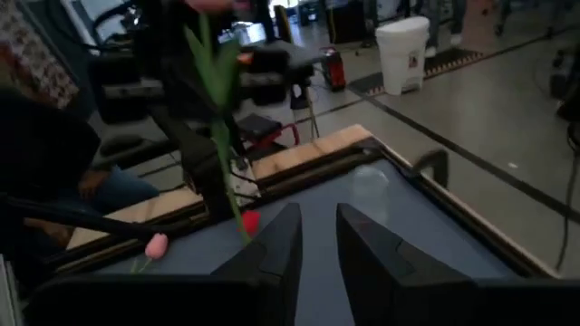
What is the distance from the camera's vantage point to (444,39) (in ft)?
12.527

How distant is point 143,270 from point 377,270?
0.562 meters

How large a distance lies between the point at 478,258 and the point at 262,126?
5.639ft

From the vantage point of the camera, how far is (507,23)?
12.412ft

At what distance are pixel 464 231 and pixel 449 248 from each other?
0.044 meters

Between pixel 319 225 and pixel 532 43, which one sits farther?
pixel 532 43

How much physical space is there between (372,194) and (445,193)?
14.8 cm

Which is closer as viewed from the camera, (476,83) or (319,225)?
(319,225)

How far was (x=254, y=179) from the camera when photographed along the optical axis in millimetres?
654

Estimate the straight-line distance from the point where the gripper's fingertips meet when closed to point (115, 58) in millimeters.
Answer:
246

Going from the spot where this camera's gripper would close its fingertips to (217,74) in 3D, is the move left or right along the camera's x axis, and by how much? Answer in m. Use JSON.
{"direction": "left", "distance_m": 0.077}

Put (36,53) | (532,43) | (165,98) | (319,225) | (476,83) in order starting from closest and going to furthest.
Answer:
(165,98) < (319,225) < (476,83) < (532,43) < (36,53)

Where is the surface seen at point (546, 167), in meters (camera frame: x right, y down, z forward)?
(1.462, 0.019, 1.674)

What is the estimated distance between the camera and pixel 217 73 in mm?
261

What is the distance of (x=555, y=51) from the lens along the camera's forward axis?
2.860m

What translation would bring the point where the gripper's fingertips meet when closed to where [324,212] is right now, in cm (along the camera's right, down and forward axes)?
(5.1, 7.2, 45.1)

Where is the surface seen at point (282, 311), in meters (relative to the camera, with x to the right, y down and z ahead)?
(-0.002, 0.035, 0.069)

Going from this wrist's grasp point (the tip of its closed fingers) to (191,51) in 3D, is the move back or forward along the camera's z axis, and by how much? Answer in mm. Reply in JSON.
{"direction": "forward", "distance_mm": 174}

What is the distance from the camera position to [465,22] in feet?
13.955

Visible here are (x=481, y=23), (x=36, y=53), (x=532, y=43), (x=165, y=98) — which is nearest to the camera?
(x=165, y=98)

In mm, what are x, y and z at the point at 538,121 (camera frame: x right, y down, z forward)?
(1724, -300, 2040)

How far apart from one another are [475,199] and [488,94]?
1.362 metres

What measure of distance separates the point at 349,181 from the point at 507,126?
2.055m

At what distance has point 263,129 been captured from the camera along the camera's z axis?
1974 mm

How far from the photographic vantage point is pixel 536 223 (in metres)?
1.405

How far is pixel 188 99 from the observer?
26.8 cm

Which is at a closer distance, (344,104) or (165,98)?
(165,98)
